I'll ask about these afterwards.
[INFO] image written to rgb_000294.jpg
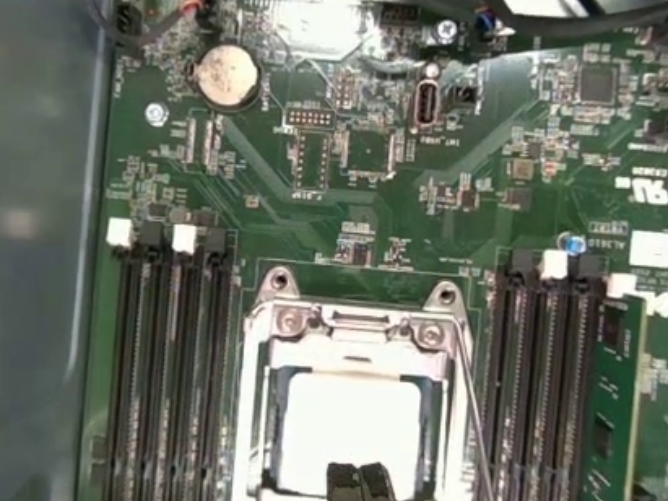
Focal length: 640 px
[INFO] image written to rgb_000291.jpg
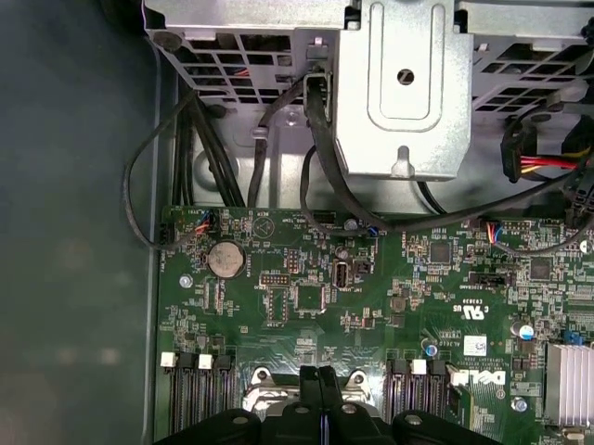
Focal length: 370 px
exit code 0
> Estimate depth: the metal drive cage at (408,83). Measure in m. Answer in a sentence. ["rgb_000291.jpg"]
Looking through the camera, the metal drive cage at (408,83) is about 0.131 metres away.
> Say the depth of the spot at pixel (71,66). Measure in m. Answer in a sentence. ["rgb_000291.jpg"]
Looking through the camera, the spot at pixel (71,66) is about 0.135 metres away.
